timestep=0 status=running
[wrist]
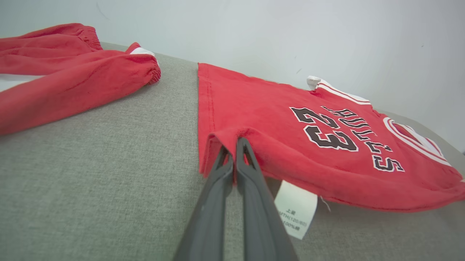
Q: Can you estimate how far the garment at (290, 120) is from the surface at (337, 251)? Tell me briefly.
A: I'd say 0.151 meters.
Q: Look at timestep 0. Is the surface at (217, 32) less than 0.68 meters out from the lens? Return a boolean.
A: true
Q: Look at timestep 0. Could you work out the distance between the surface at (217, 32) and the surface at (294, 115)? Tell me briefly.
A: About 0.345 meters.
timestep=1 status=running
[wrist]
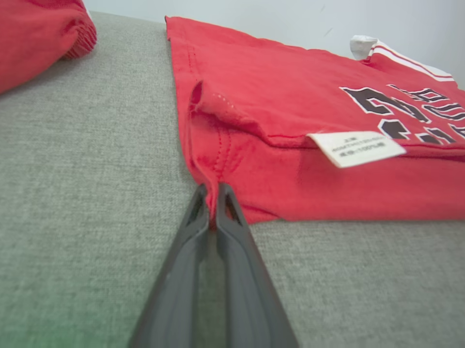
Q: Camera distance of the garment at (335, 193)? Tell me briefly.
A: 0.114 meters or so.
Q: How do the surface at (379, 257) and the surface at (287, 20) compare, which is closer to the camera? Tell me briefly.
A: The nearer one is the surface at (379, 257).
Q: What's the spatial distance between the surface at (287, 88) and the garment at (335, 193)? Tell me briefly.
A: My estimate is 0.092 meters.
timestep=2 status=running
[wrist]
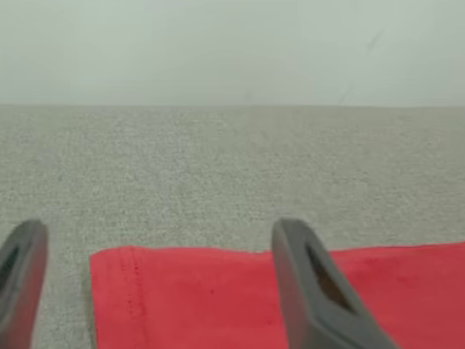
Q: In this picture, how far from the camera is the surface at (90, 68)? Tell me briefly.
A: I'd say 0.486 meters.
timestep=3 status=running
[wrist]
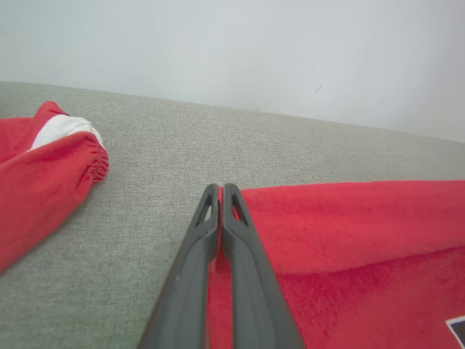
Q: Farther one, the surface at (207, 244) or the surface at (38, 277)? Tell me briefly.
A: My answer is the surface at (38, 277).
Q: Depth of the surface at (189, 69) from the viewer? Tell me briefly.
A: I'd say 0.409 meters.
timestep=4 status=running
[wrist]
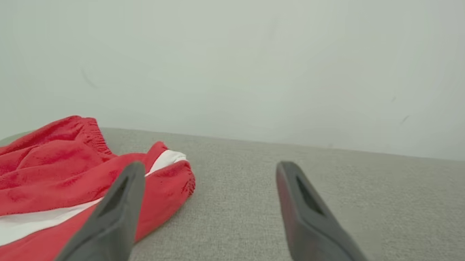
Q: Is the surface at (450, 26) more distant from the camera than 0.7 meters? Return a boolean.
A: false
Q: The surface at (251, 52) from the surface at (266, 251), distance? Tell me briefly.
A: Looks like 0.373 meters.
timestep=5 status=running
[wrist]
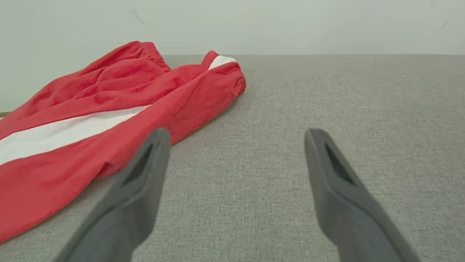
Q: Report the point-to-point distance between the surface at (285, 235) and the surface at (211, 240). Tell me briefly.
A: roughly 0.045 meters
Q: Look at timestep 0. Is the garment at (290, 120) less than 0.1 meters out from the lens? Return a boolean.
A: false
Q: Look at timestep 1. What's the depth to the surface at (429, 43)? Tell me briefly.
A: About 0.521 meters.
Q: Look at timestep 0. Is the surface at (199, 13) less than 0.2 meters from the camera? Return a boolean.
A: false
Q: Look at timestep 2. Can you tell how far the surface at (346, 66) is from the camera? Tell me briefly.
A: Looks like 0.566 meters.
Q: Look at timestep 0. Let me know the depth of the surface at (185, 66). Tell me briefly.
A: It's 0.306 meters away.
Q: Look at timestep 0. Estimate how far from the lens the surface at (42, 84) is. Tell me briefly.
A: Estimated at 0.128 meters.
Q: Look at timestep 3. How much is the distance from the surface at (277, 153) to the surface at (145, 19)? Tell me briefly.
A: That's roughly 0.300 meters.
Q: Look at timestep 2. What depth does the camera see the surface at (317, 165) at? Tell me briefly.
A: Looks like 0.308 meters.
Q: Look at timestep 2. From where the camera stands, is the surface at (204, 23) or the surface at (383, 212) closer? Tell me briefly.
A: The surface at (383, 212) is nearer the lens.
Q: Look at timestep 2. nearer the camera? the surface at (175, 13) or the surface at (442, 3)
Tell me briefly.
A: The surface at (175, 13) is nearer the lens.
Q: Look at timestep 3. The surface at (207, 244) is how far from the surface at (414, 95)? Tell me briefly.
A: My estimate is 0.693 meters.
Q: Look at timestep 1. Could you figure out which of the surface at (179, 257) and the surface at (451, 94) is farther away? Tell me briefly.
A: It would be the surface at (451, 94).
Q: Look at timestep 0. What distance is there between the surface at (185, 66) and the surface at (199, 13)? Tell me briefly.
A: Approximately 0.229 meters.
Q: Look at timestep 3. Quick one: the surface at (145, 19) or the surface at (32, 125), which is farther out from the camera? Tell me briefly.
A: Looks like the surface at (145, 19).
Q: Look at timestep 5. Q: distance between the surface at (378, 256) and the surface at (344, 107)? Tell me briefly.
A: About 0.263 meters.
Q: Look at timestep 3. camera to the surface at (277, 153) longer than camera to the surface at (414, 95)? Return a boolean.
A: false
